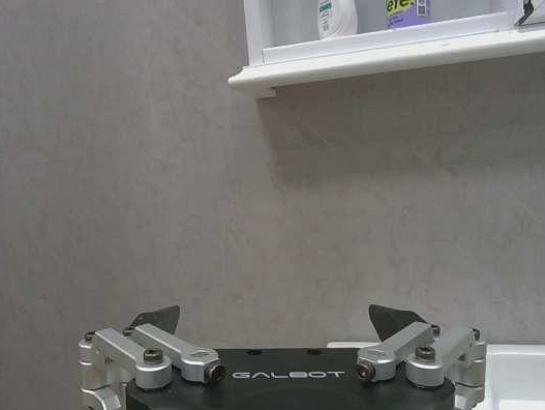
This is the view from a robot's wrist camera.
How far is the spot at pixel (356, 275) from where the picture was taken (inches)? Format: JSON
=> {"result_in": 23.5}
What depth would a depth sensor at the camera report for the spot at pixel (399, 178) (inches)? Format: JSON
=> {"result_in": 22.2}
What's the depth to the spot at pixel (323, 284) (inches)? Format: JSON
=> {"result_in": 24.0}
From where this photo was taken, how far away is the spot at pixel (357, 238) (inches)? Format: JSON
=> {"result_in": 23.2}
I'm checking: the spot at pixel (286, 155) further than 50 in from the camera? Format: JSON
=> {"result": false}
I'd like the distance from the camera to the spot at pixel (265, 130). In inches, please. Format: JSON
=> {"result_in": 23.2}
